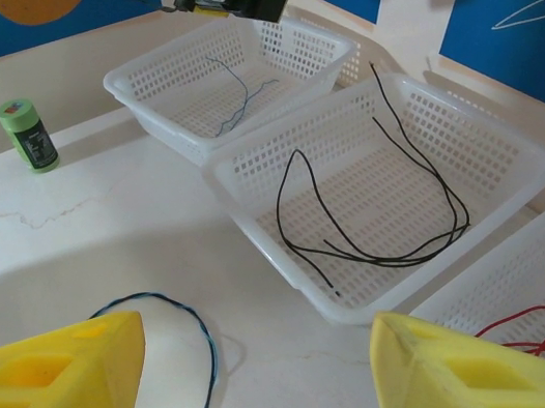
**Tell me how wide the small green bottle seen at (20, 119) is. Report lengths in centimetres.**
Around 4.7 centimetres

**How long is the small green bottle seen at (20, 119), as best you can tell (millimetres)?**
Around 114 millimetres

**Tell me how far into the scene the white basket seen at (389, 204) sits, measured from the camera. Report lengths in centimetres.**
Around 54.8 centimetres

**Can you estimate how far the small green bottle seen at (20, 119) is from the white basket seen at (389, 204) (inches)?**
Around 20.5 inches

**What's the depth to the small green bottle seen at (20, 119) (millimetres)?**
Around 562 millimetres

